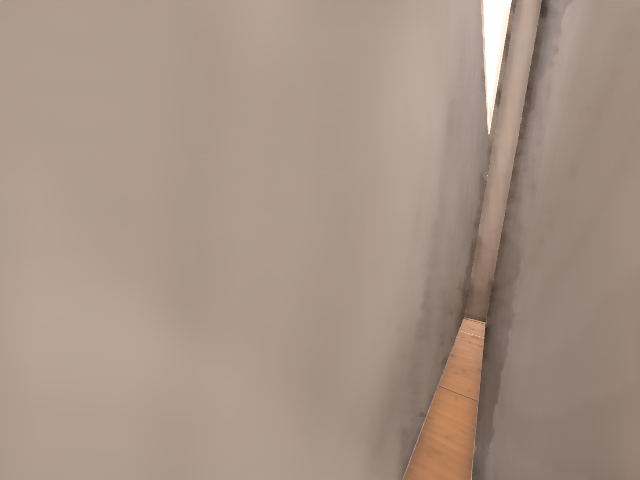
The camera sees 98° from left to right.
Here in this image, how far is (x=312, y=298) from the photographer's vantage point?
16.6cm

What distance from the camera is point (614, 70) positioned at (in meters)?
0.124

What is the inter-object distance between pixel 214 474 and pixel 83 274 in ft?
0.343

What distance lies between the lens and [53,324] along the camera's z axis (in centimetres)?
6.7

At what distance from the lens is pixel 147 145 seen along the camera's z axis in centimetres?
7.8

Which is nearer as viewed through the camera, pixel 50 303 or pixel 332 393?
pixel 50 303

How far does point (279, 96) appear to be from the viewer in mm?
119

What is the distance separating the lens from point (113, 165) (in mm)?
72

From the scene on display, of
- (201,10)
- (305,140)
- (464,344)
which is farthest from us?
(464,344)

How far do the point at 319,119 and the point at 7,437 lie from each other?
0.502 ft

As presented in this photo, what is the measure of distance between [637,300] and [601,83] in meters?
0.130

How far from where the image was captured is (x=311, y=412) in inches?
7.33

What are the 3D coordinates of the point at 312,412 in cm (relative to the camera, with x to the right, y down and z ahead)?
(-0.5, 11.6, 18.7)

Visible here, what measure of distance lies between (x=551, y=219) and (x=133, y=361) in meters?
0.267

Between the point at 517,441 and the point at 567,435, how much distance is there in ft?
0.390

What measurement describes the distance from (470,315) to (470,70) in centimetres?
154.8

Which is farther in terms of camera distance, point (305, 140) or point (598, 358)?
point (305, 140)

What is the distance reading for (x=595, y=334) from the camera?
0.096 metres

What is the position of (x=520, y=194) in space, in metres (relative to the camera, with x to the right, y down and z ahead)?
(0.427, -0.097, 0.593)

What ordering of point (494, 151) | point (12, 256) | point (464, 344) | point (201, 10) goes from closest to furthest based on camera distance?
point (12, 256) → point (201, 10) → point (464, 344) → point (494, 151)

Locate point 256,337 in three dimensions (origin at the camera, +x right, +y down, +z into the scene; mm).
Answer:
(-29, 45, 129)

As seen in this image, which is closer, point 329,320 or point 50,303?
point 50,303

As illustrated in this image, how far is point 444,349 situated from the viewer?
94.2cm
